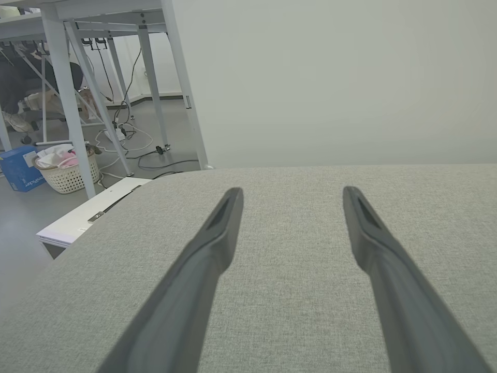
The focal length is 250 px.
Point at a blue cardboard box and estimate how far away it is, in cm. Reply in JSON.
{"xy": [24, 176], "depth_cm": 123.1}
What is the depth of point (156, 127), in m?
2.029
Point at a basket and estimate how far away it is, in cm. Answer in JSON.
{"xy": [62, 177], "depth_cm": 114.7}
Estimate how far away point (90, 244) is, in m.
0.342
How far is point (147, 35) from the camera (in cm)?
126.3
